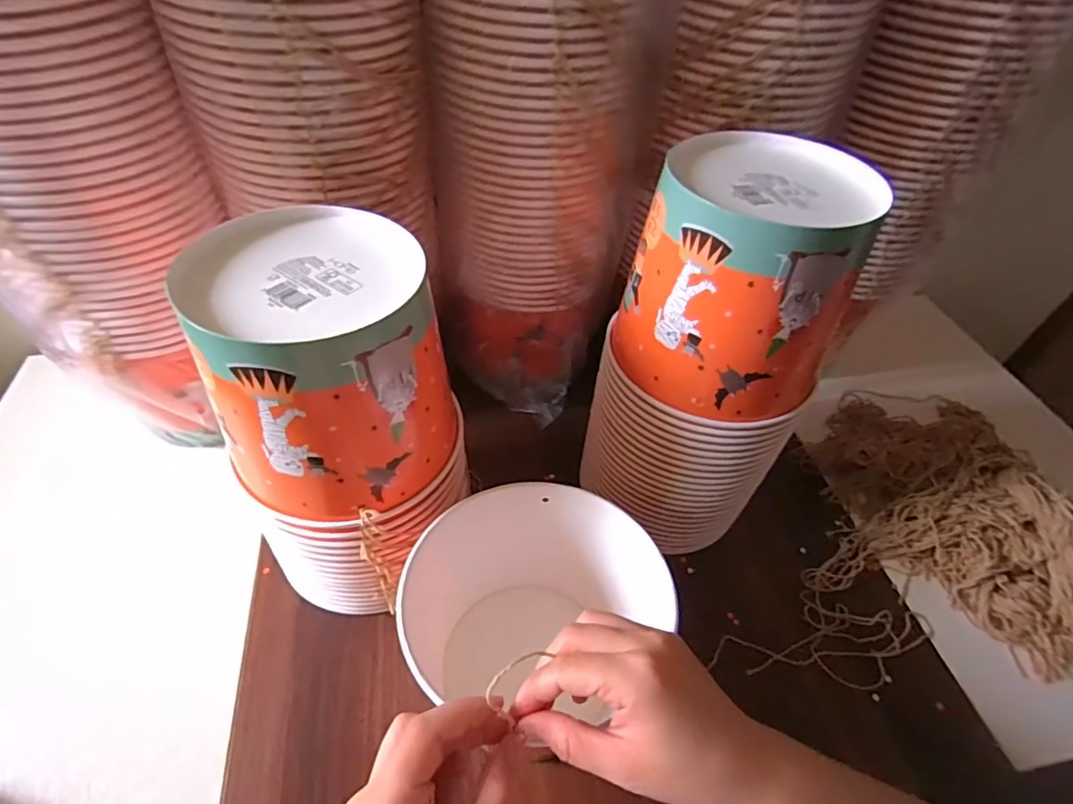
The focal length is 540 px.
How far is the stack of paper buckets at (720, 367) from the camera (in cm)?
41.6
